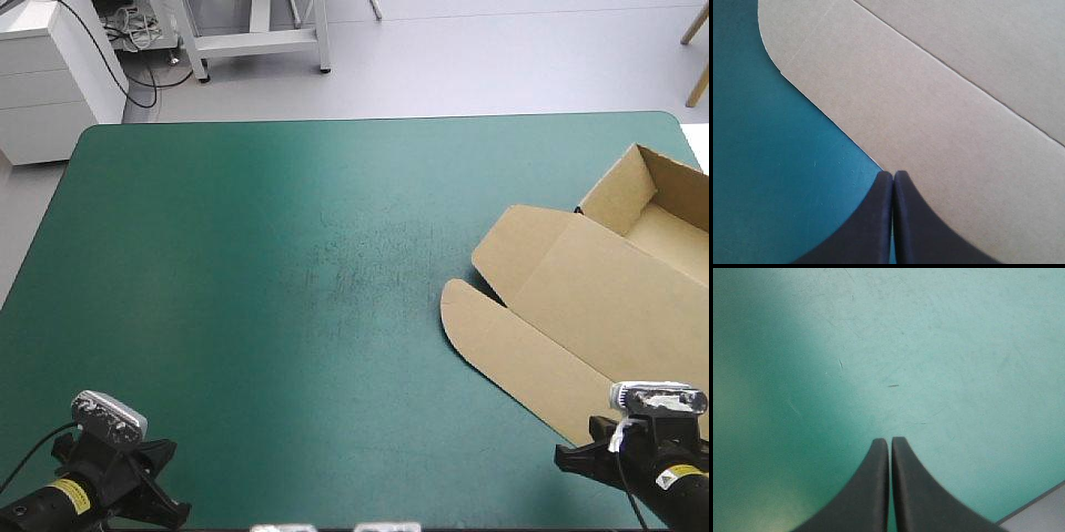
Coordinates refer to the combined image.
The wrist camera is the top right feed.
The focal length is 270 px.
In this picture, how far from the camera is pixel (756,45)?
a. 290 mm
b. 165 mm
a. 290 mm
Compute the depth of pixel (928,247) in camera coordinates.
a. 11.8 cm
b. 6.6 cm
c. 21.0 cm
b. 6.6 cm
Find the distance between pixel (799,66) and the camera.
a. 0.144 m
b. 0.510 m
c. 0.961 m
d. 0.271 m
d. 0.271 m
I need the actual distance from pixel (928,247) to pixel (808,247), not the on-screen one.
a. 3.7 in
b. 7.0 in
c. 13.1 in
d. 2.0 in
b. 7.0 in
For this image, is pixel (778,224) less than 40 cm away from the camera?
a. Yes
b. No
a. Yes
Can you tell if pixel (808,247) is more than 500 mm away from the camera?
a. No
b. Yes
a. No
